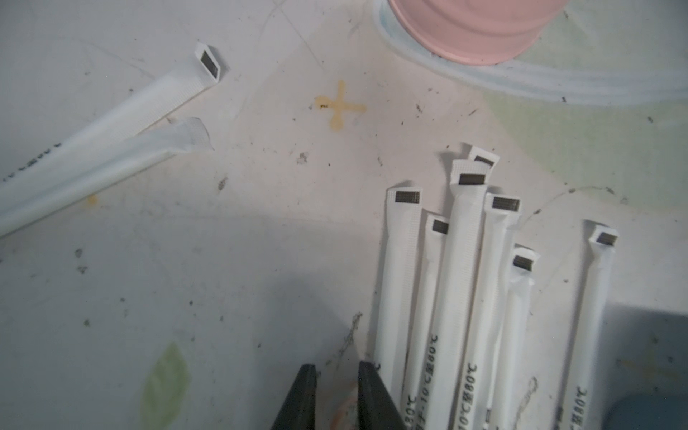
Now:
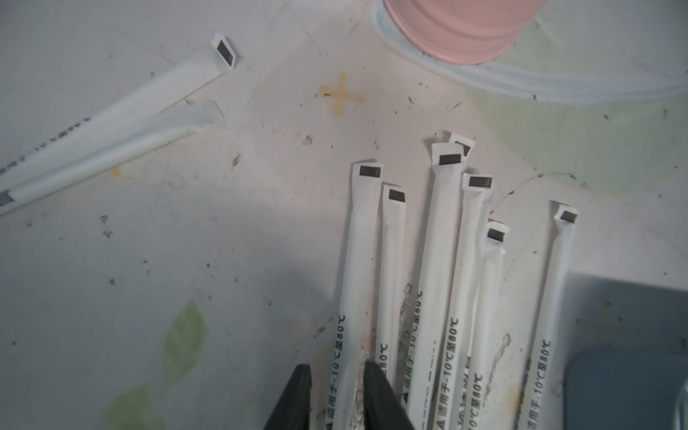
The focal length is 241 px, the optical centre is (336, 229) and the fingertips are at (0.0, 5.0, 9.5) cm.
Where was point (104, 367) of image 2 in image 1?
[77, 419]
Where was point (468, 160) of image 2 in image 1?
[490, 178]
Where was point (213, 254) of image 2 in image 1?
[196, 291]
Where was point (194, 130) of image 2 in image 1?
[175, 152]
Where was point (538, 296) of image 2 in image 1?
[571, 333]
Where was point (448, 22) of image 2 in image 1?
[463, 18]
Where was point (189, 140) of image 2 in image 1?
[171, 163]
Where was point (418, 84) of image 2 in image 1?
[427, 89]
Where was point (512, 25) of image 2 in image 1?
[537, 19]
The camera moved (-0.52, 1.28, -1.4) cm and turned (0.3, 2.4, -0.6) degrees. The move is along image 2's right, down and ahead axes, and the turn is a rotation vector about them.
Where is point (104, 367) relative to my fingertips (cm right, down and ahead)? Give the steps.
In image 1: (77, 419)
Lens distortion: small
Corrected for the turn = (77, 419) rotated by (-0.3, -2.4, 0.6) degrees = (51, 427)
Parallax in y = 427 - 367 = 60 px
Pixels from centre = 427 - 229 = 198 px
Depth = (focal length * move down - pixels from centre * move ahead) / parallax = (241 * 1.28 - 198 * (-1.4)) / 60 = (308.48 - (-277.2)) / 60 = 585.68 / 60 = 9.8 cm
Right of the camera: about -9.4 cm
Down from the camera: about 5.2 cm
From the fingertips = (right, down, depth) - fingertips = (-9.4, 5.2, 9.8) - (0.0, 5.0, 9.5) = (-9.4, 0.2, 0.3) cm
Would the fingertips close on that exact spot? no
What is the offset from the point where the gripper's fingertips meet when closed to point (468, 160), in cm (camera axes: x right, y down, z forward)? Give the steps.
In image 1: (490, 178)
Lens distortion: small, but non-square pixels can throw off triangulation
Depth by eye: about 13.4 cm
Right of the camera: about 7.4 cm
Down from the camera: about -3.6 cm
From the fingertips = (right, down, depth) - fingertips = (7.4, -3.6, 13.4) - (0.0, 5.0, 9.5) = (7.4, -8.6, 3.9) cm
Would the fingertips close on that exact spot? no
